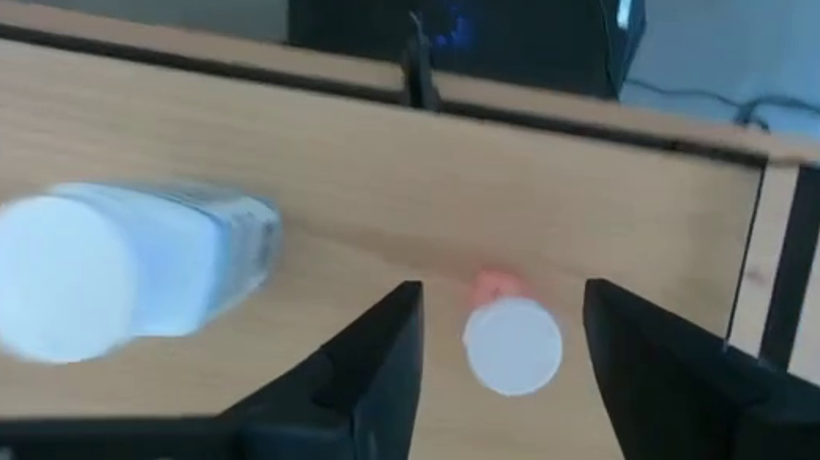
The planar move that aligns the end effector with the white cap seen at <46, 259> is 0.103 metres to the left and 0.007 metres up.
For the fingers to line up with the white bottle seen at <106, 263>, the hand should shift 0.091 metres to the left.
The forward offset of the white cap seen at <46, 259> from the gripper's fingertips along the gripper's axis is 0.006 metres.
